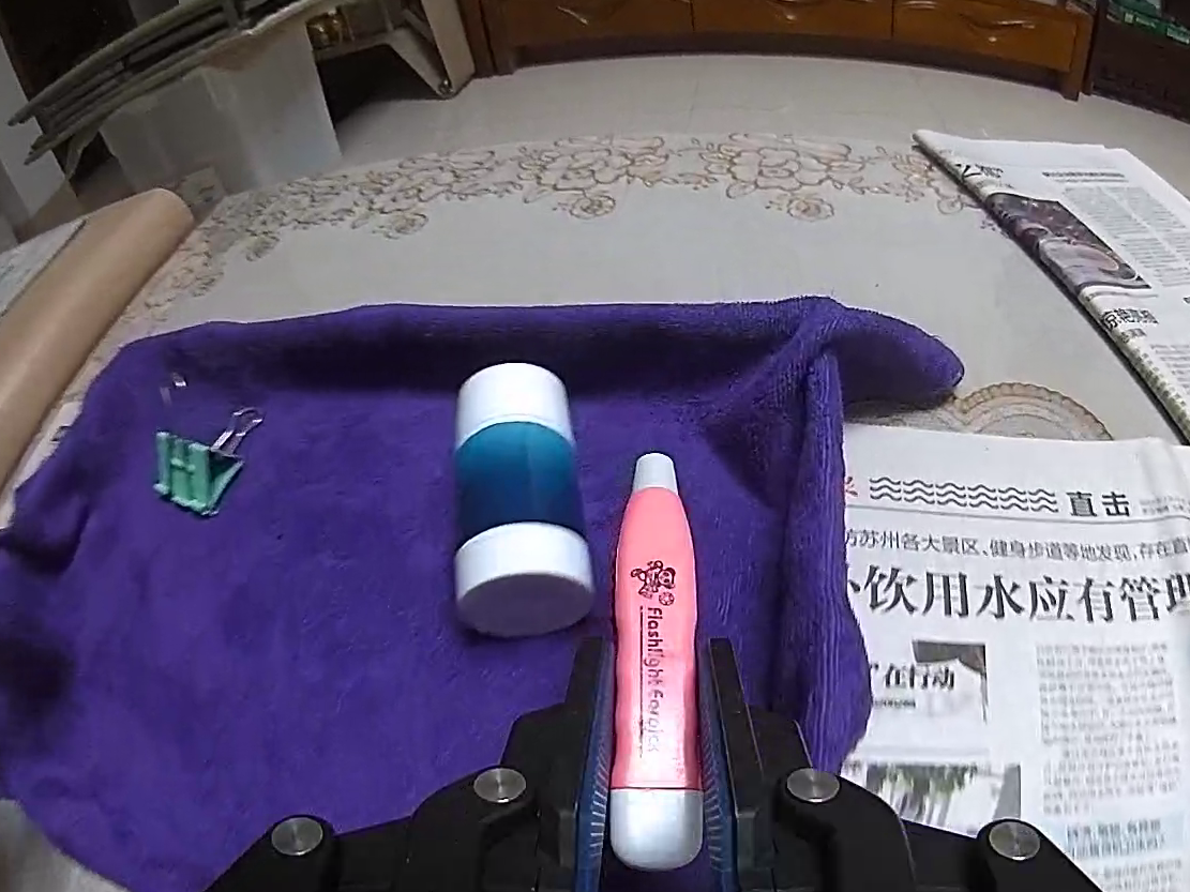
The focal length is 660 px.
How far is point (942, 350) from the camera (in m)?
0.212
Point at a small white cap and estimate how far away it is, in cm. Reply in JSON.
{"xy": [501, 391], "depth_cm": 19.0}
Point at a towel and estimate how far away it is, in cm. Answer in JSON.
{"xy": [168, 680], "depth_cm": 17.9}
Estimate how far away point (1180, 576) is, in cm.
16.5
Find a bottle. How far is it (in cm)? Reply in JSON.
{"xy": [650, 826], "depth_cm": 10.2}
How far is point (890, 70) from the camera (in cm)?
148.4
